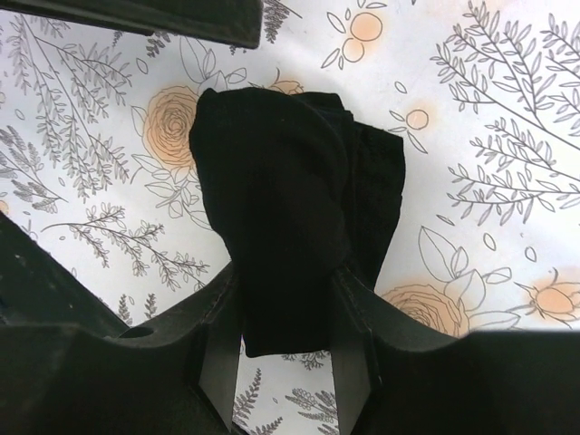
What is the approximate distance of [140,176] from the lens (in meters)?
0.187

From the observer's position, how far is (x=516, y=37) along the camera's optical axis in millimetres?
129

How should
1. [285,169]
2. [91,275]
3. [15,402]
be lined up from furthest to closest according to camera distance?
[91,275] → [285,169] → [15,402]

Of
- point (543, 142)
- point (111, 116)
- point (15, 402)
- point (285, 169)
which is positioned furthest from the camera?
point (111, 116)

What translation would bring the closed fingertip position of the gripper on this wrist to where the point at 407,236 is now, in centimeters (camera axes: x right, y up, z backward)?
(5.1, 1.3, -0.2)

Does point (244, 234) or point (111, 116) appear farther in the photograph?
point (111, 116)

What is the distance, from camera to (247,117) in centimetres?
10.6

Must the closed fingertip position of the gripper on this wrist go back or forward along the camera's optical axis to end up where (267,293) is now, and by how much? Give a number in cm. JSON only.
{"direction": "back", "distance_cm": 2.1}

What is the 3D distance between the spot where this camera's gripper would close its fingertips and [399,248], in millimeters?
49

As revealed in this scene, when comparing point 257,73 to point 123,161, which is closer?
point 257,73

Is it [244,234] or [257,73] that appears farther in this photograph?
[257,73]

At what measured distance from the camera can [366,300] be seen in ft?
0.321

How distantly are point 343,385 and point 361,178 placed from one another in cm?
7.8

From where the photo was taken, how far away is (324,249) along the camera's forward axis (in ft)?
0.399

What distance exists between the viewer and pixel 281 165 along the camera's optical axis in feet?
0.363

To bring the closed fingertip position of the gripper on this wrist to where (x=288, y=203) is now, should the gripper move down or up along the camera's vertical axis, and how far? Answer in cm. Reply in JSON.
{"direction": "up", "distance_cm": 2.5}

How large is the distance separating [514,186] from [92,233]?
0.212 m

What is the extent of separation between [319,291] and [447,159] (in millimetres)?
74

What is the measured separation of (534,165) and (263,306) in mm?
115

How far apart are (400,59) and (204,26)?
0.286 feet

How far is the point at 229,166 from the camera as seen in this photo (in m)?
0.109

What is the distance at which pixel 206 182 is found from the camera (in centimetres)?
11.3

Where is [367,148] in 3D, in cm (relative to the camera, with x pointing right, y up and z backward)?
(3.1, 3.0, -14.3)

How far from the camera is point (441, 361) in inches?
1.68

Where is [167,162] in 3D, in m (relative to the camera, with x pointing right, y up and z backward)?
(-0.063, 0.030, -0.181)

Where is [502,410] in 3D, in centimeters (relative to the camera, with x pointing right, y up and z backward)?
(1.9, -1.7, -3.2)

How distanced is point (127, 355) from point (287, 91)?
0.446 ft
